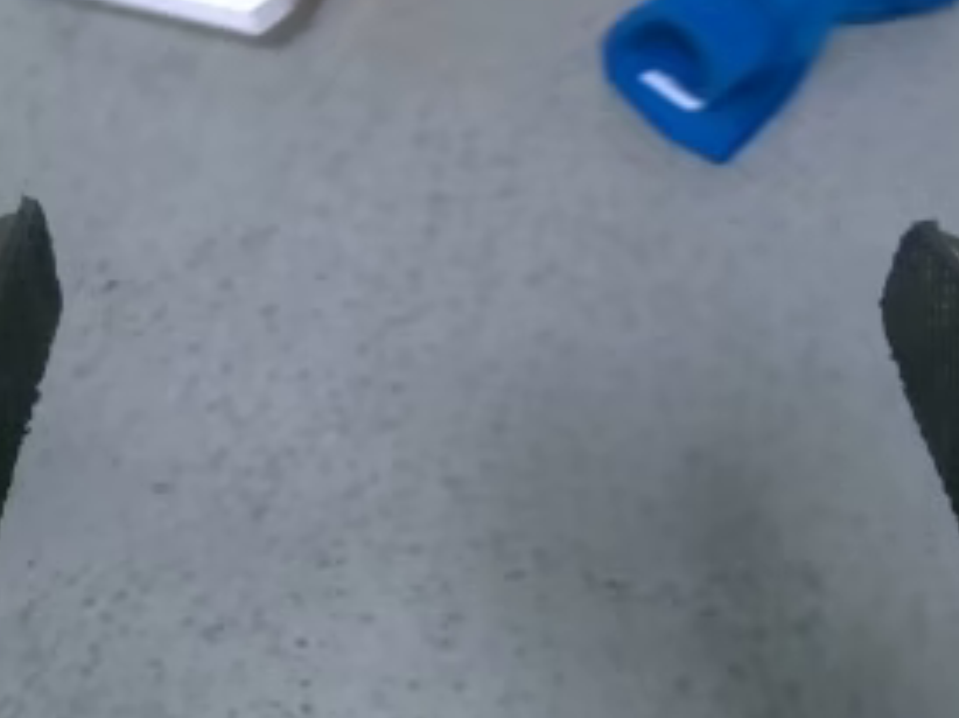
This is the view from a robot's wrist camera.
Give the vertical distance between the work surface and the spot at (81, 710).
0 mm

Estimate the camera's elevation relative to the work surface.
388 mm

